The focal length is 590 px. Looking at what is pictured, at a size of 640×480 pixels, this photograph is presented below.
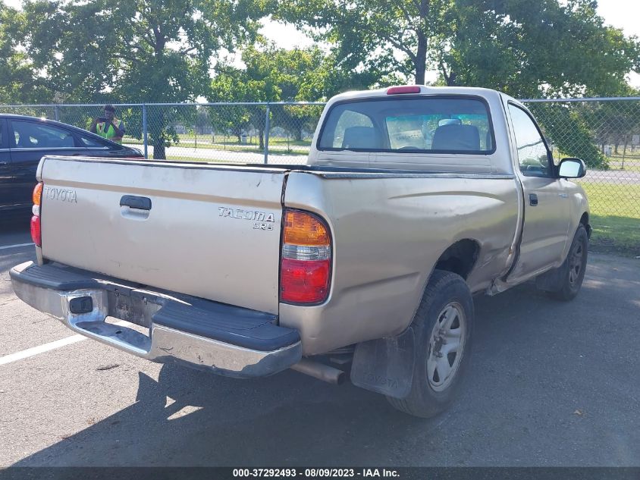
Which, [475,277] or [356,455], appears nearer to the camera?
[356,455]

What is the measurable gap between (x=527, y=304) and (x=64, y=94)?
67.4 ft

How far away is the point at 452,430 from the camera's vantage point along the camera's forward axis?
333cm

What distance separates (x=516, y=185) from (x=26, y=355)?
373 cm

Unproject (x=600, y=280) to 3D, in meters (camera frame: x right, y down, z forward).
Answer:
(3.34, 0.49, 6.98)

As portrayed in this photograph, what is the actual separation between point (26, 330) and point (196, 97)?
17.9 m

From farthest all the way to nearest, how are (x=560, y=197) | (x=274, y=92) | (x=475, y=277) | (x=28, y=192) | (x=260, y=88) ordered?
1. (x=274, y=92)
2. (x=260, y=88)
3. (x=28, y=192)
4. (x=560, y=197)
5. (x=475, y=277)

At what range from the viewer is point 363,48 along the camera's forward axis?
13.5 m

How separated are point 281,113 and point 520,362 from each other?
900 cm

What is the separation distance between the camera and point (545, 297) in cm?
618

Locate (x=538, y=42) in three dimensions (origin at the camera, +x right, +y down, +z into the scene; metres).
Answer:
(4.39, -3.96, 11.76)

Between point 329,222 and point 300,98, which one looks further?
point 300,98

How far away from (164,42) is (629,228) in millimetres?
17616

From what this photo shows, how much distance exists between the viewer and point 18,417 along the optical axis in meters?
3.31

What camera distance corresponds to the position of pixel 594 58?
11.6 m

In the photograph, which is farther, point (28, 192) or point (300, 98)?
point (300, 98)

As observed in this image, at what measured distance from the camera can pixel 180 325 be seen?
8.53 ft

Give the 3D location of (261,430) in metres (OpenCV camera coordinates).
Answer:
(-0.33, 1.06, 3.25)

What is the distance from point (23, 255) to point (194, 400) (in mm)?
4586

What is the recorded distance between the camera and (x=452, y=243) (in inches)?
131

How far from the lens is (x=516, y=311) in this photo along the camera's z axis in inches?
223

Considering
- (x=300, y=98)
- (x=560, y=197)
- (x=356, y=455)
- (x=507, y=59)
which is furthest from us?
(x=300, y=98)

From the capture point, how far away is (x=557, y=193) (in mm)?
5122
